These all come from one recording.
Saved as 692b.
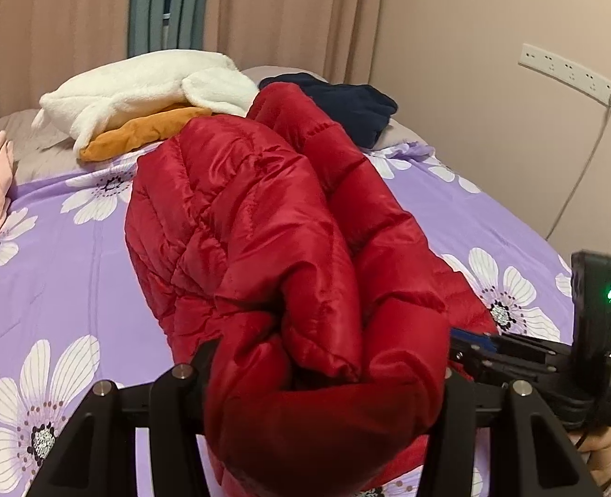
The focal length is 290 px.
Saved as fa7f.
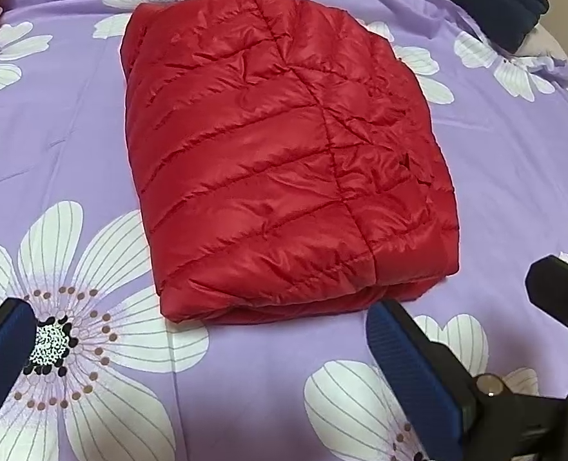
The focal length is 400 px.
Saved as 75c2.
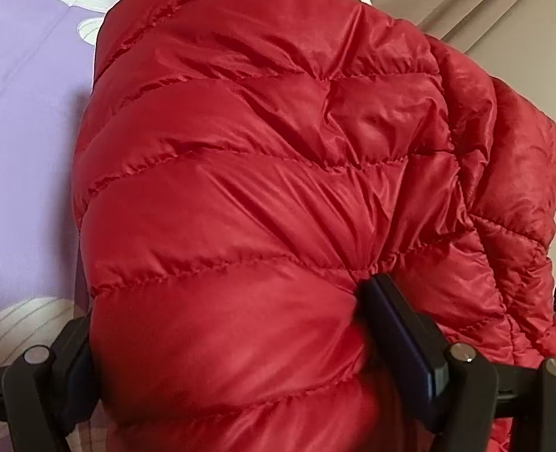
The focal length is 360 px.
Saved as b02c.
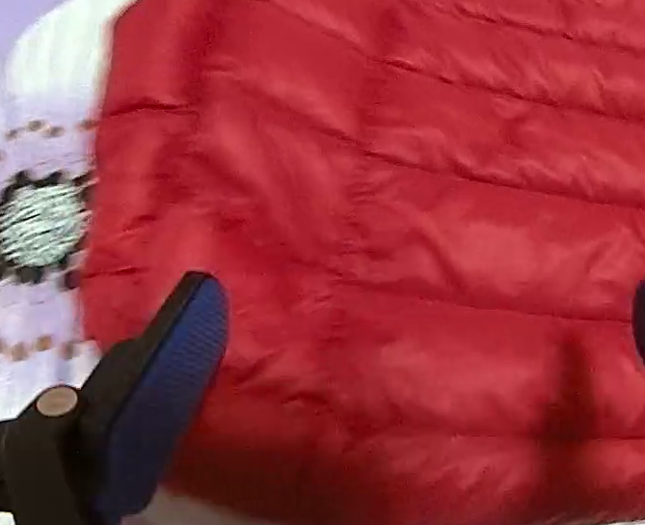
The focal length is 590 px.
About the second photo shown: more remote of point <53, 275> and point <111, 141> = point <111, 141>
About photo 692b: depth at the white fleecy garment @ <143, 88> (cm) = 45.6
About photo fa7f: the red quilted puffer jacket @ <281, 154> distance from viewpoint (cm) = 22.8
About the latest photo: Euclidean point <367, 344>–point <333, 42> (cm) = 8.5
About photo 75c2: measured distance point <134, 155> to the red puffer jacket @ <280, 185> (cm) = 4.6
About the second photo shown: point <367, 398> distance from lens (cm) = 25.8
